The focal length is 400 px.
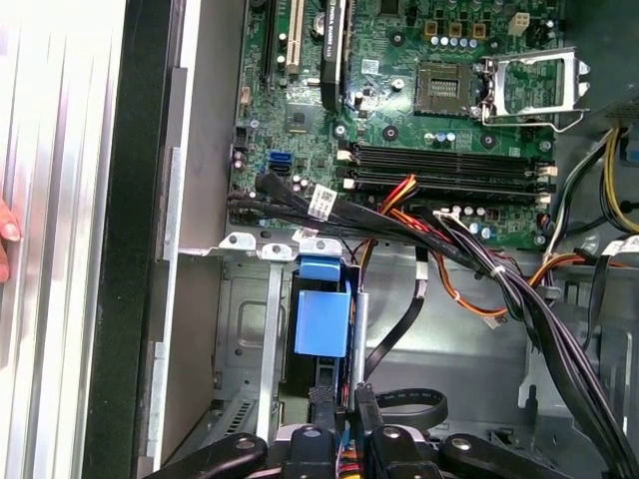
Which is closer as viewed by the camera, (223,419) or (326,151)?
(223,419)

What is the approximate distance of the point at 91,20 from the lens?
0.332m

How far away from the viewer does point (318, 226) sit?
0.243 meters

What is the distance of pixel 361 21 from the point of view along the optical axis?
1.007 feet

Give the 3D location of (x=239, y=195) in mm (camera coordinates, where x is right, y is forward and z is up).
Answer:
(-57, 290, 35)

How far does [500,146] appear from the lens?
0.301 metres

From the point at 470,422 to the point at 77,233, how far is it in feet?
1.168

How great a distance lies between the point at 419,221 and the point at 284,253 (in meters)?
0.126

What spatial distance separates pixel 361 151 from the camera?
0.295 metres

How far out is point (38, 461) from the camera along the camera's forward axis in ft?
1.063

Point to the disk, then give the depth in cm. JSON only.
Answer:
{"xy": [321, 323], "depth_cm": 16.1}

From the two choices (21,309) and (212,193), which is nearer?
(212,193)

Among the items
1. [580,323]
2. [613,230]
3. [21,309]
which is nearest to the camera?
[580,323]

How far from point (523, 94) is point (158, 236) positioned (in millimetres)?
285

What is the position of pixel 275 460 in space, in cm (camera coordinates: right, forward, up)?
(-1.1, 10.3, -5.7)

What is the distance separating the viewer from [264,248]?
0.533ft

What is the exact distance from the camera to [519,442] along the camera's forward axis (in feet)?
0.987

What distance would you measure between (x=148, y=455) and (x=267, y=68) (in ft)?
0.864
